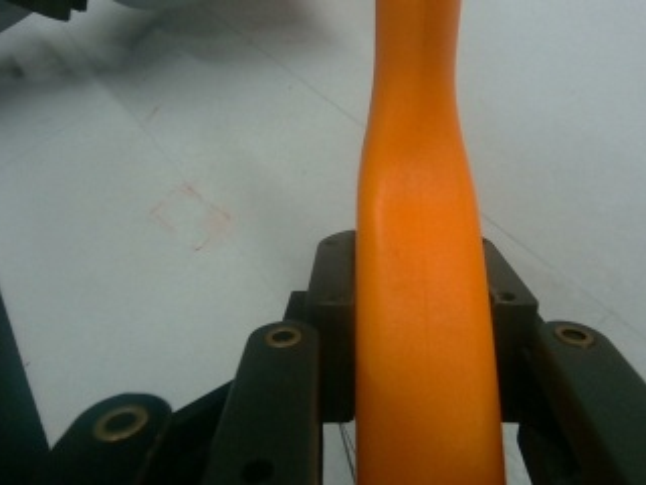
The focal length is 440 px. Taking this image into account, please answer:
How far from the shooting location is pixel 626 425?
0.049 meters

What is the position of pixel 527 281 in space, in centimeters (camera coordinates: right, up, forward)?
(8.3, -1.6, 17.1)

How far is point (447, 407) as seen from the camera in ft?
0.217

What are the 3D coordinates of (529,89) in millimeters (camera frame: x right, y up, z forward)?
(110, 81, 223)

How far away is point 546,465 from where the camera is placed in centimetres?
6.5

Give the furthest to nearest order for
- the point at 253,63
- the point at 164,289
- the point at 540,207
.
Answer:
1. the point at 253,63
2. the point at 164,289
3. the point at 540,207

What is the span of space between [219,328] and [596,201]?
0.572ft

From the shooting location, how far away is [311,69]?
10.79 inches

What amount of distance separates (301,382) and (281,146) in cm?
19.9

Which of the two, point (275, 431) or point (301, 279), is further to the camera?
point (301, 279)

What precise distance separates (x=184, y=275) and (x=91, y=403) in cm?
6.5

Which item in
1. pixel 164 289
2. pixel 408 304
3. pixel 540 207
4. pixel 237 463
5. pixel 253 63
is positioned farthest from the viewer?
pixel 253 63

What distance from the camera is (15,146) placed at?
30.7cm

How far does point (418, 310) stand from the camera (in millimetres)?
73

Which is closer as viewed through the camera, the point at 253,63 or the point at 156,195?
the point at 156,195

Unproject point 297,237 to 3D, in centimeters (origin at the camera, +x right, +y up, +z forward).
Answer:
(-1.1, 0.2, 21.1)

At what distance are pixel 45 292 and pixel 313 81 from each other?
0.185m

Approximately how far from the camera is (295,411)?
0.185 ft

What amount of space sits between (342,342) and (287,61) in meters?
0.246

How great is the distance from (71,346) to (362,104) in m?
0.190

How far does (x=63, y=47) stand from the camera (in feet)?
1.180

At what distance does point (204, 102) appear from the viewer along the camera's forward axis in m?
0.283

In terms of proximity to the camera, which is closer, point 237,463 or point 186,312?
point 237,463
